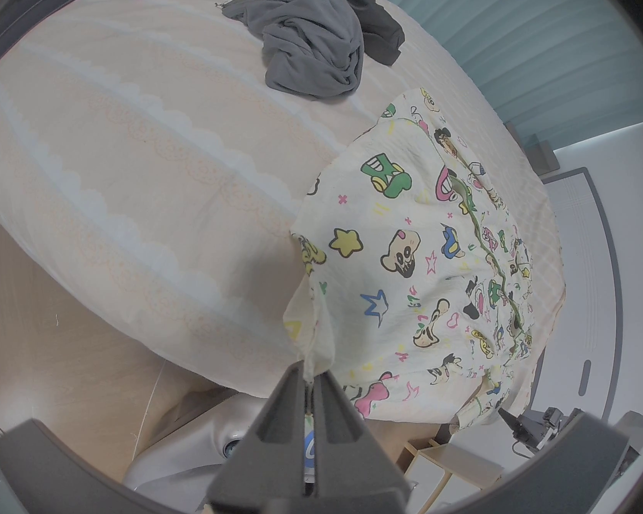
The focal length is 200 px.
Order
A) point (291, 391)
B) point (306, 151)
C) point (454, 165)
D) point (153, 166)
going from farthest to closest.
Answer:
1. point (454, 165)
2. point (306, 151)
3. point (153, 166)
4. point (291, 391)

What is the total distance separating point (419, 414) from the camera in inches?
6.77

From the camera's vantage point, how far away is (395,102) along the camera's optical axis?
8.35 inches

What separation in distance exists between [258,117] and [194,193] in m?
0.078

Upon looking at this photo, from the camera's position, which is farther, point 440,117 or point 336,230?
point 440,117

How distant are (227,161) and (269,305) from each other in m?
0.097

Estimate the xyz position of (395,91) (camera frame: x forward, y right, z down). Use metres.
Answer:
(0.226, 0.109, -0.236)

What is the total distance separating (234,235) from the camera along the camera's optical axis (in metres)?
0.111

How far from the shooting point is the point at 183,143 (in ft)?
0.333

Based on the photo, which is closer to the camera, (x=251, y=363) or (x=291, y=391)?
(x=291, y=391)

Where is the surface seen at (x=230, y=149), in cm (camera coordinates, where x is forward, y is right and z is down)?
(11.6, -6.0, -7.3)

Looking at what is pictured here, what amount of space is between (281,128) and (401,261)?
13.6 centimetres

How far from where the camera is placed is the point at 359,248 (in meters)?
0.132

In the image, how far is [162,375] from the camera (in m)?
0.368

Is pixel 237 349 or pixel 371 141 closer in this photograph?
pixel 237 349

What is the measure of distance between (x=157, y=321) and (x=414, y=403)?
0.774 feet

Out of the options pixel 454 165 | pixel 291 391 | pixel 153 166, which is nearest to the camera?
pixel 291 391

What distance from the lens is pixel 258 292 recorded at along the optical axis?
11.4cm

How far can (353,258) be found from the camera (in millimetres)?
128

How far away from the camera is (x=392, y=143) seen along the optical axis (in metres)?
0.150

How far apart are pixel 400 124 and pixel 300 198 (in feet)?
0.372

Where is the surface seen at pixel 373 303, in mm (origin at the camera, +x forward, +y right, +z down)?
(126, 34, 30)

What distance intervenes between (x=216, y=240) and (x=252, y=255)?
23mm
